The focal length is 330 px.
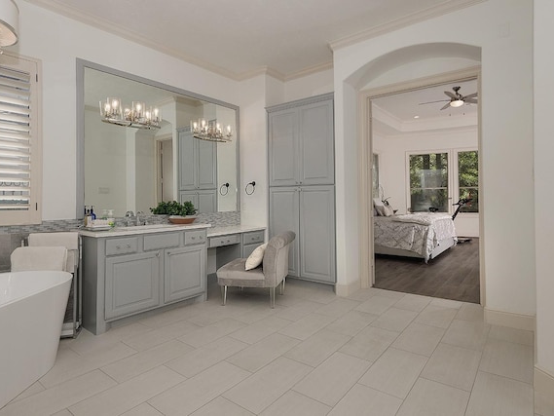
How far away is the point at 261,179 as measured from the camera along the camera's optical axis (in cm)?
483

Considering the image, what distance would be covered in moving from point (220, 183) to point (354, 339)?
284 centimetres

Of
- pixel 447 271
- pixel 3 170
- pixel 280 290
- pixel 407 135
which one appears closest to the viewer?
pixel 3 170

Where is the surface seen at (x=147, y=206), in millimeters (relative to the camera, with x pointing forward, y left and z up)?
(3833, 1515, 23)

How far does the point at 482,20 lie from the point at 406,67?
943 millimetres

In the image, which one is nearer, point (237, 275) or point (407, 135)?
point (237, 275)

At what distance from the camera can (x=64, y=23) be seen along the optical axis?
316 centimetres

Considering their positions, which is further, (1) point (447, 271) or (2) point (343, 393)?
(1) point (447, 271)

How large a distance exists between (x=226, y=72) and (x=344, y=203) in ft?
8.46

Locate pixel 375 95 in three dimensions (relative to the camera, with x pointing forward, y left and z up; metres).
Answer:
(4.28, -1.27, 1.45)

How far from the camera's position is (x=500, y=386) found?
210cm

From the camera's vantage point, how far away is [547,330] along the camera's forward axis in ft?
6.34

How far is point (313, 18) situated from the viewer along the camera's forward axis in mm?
3503

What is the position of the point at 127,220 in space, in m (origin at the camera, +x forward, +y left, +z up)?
(3.61, 1.65, -0.14)

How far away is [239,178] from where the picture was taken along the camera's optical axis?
502 cm

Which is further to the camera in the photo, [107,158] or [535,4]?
[107,158]

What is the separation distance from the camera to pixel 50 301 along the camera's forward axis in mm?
2228

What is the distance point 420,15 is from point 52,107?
3.76m

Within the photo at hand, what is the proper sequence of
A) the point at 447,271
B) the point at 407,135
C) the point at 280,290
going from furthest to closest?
the point at 407,135
the point at 447,271
the point at 280,290

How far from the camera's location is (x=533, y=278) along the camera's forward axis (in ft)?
9.85

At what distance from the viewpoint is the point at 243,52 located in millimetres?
4228

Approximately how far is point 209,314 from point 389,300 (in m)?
2.06

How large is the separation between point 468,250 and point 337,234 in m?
4.44
